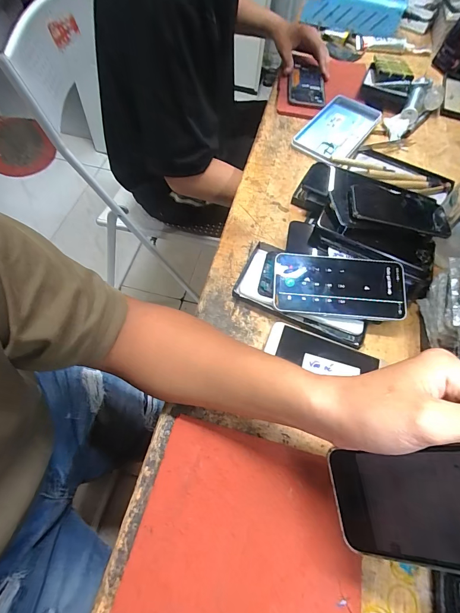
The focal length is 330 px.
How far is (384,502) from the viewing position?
0.787ft

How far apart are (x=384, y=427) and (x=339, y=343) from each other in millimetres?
213

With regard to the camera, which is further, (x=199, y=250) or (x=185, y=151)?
(x=199, y=250)

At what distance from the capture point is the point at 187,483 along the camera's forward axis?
32.1 centimetres

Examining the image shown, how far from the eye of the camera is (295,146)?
59.1 centimetres

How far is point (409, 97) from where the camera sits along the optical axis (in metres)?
0.643

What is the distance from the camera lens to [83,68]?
105.9 centimetres

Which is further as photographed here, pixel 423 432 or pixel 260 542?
pixel 260 542

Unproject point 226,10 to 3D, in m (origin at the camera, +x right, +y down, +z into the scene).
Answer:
(-0.007, -0.512, 0.573)

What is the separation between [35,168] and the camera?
135.8 cm

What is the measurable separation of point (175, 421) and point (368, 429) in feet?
0.671

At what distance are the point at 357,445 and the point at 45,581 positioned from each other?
18.02 inches

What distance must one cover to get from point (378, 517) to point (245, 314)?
0.249 meters

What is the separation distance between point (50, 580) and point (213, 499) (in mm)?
296

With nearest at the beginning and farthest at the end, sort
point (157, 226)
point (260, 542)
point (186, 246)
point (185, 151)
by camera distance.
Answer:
point (260, 542)
point (185, 151)
point (157, 226)
point (186, 246)

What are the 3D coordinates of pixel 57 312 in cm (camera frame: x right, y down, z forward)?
(-15.0, 0.5, 28.8)

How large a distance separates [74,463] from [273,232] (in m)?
0.458

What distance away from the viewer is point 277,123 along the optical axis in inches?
24.23

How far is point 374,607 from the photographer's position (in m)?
0.289

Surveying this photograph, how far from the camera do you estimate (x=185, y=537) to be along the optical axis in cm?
30.0

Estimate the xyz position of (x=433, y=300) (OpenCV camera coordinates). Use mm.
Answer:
(251, -7, 409)

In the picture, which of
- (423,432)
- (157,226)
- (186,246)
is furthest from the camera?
(186,246)
